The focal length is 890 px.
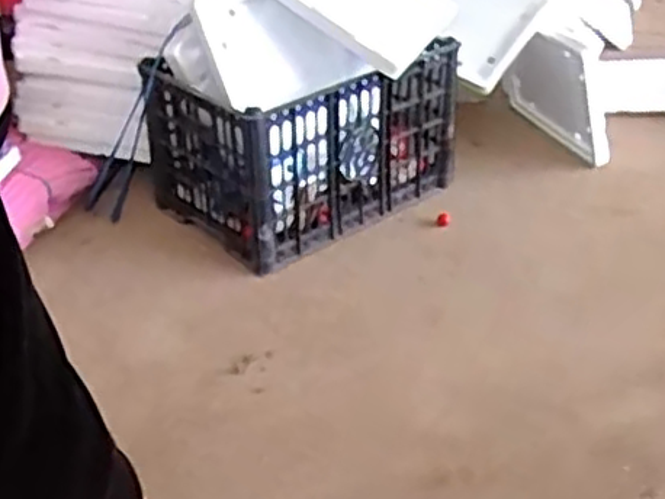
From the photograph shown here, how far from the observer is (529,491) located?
1085 mm

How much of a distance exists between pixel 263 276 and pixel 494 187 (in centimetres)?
53.4

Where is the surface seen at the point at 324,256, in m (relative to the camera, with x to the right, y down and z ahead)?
(-0.014, 0.011, 1.530)

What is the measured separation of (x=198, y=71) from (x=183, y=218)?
0.29m

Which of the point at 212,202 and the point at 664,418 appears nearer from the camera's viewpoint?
the point at 664,418

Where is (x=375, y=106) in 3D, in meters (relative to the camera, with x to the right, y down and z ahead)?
(0.073, -0.245, 1.524)

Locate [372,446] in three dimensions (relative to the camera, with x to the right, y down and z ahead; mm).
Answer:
(52, 255, 1151)

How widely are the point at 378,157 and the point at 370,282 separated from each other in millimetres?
267

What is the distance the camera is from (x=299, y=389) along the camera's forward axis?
4.063 ft

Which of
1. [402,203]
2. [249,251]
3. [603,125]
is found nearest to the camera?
[249,251]

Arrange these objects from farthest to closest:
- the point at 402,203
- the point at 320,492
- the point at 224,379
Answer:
1. the point at 402,203
2. the point at 224,379
3. the point at 320,492

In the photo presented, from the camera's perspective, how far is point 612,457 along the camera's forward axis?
1.11m

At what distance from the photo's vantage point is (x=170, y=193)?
1633 millimetres

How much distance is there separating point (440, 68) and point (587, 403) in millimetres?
700

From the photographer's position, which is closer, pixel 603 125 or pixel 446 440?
pixel 446 440

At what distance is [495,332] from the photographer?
1.34 m

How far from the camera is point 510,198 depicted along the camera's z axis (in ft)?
5.60

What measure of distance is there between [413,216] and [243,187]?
0.33m

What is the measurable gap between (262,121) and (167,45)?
268 millimetres

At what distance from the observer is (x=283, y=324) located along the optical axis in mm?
1366

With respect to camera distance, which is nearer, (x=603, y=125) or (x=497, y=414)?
(x=497, y=414)

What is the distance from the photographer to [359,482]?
3.626 ft

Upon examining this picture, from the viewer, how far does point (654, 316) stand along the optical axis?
144.2 centimetres
